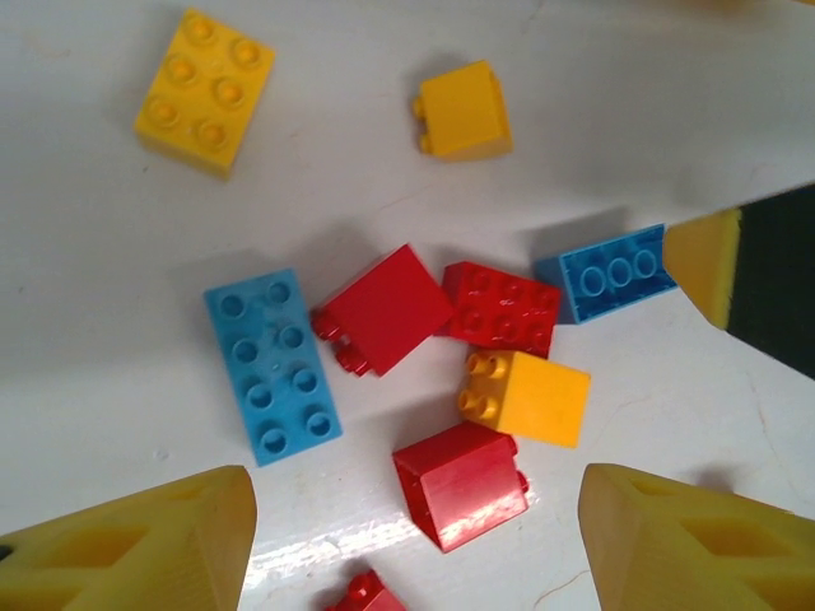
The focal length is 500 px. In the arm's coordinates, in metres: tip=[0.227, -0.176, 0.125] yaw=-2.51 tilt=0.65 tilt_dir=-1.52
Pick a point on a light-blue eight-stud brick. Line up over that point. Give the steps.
Light-blue eight-stud brick: pixel (274, 367)
Going straight down, the gripper lands at: (320, 426)
Gap right in the picture ≈ -0.015 m
Gap up in the picture ≈ 0.021 m
Picture right, in the arm's axes = (cos(yaw), sin(yaw)) = (cos(-2.51), sin(-2.51)) = (-0.807, -0.590)
Picture up, in the arm's axes = (-sin(yaw), cos(yaw)) = (0.590, -0.807)
Move = gap right × picture right + gap up × picture up = -0.015 × (-0.807, -0.590) + 0.021 × (0.590, -0.807) = (0.024, -0.008) m
New position = tip + move = (0.227, -0.176) + (0.024, -0.008) = (0.251, -0.184) m
Distance to move = √(0.024² + (-0.008)²) = 0.025 m
Lined up before the move (within 0.02 m)? 0.025 ≥ 0.02, so no
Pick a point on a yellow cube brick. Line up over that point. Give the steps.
Yellow cube brick: pixel (526, 396)
Going straight down, the gripper lands at: (320, 426)
Gap right in the picture ≈ 0.078 m
Gap up in the picture ≈ 0.007 m
Picture right, in the arm's axes = (cos(yaw), sin(yaw)) = (cos(-2.51), sin(-2.51)) = (-0.807, -0.590)
Picture up, in the arm's axes = (-sin(yaw), cos(yaw)) = (0.590, -0.807)
Move = gap right × picture right + gap up × picture up = 0.078 × (-0.807, -0.590) + 0.007 × (0.590, -0.807) = (-0.059, -0.052) m
New position = tip + move = (0.227, -0.176) + (-0.059, -0.052) = (0.168, -0.228) m
Distance to move = √((-0.059)² + (-0.052)²) = 0.079 m
Lined up before the move (within 0.02 m)? 0.079 ≥ 0.02, so no
